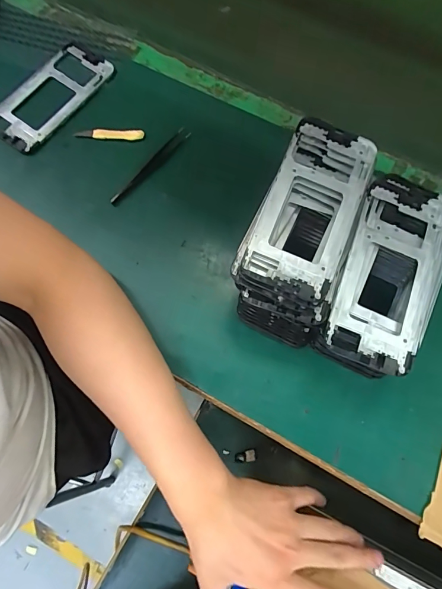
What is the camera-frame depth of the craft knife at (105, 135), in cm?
43.5
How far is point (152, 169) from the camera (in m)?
0.415
